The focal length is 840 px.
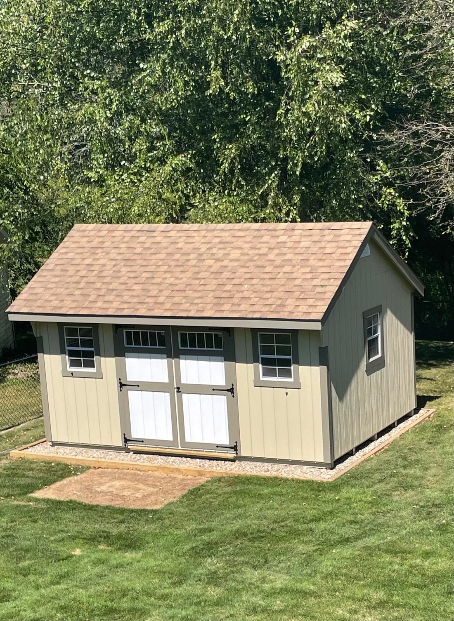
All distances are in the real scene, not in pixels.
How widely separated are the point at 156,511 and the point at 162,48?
12.3 metres

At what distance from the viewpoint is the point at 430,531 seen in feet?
32.9

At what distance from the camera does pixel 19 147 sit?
2103cm

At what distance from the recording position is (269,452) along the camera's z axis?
13.4 metres

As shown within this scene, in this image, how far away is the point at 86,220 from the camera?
64.6 ft

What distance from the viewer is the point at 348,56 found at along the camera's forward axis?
19.0 meters

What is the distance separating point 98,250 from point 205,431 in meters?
3.98

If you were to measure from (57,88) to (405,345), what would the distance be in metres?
11.4

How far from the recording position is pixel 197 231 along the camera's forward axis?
15.2 meters

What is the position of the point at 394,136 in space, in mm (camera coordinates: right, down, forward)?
(3953, -4119, 19844)

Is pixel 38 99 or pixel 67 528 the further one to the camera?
pixel 38 99

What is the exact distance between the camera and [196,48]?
19.4 m

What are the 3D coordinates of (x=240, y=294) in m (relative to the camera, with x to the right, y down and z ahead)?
(0.22, -0.25, 13.34)

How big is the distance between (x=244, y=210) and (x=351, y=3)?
5.49m

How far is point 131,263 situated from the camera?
14.8 m

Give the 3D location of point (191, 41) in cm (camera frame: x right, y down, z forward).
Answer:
(-82, -620, 1930)

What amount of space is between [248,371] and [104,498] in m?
2.98

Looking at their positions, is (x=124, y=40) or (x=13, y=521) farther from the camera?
(x=124, y=40)

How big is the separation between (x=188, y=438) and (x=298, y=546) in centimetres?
438

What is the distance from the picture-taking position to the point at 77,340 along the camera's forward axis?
14.5 metres

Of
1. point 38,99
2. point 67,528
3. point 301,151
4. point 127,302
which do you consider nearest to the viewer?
point 67,528

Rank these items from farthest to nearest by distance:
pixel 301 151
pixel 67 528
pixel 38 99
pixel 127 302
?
pixel 38 99
pixel 301 151
pixel 127 302
pixel 67 528
